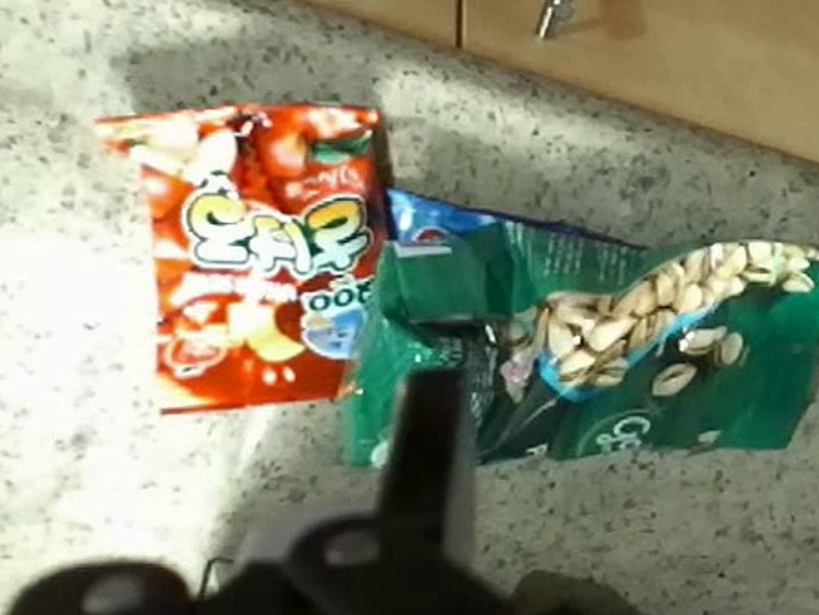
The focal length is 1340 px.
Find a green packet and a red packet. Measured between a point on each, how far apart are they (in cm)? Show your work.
Green packet: at (628, 347), depth ≈ 51.0 cm
Red packet: at (256, 170), depth ≈ 50.3 cm
Difference in the image plane ≈ 15.5 cm
Depth difference = 51.0 − 50.3 = 0.7 cm
Total distance = √(difference in the image plane² + depth difference²) = √(15.5² + 0.7²) = 15.5 cm
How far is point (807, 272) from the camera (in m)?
0.504
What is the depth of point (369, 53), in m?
0.504
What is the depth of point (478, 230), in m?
0.525
